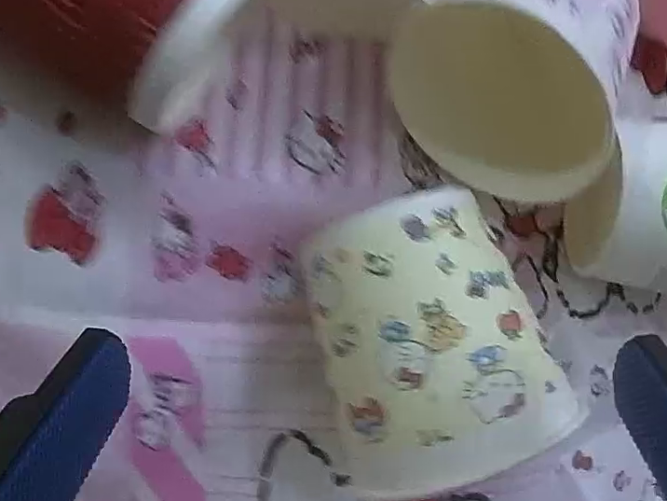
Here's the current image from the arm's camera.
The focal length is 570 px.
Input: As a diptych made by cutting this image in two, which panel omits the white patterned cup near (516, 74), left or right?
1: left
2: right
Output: 1
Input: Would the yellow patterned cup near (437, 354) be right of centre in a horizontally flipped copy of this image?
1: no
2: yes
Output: 1
